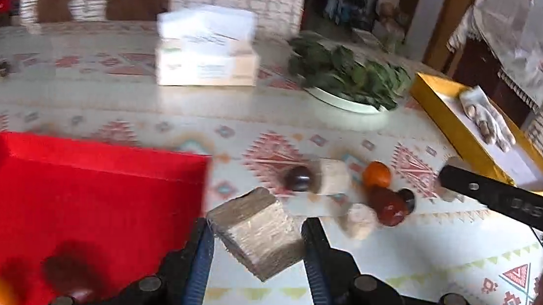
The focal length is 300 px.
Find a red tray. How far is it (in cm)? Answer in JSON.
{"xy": [116, 207], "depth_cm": 23.6}
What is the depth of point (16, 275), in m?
0.162
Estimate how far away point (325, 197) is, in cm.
29.3
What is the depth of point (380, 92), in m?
0.416
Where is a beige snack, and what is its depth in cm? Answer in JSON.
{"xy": [332, 174], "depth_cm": 27.6}
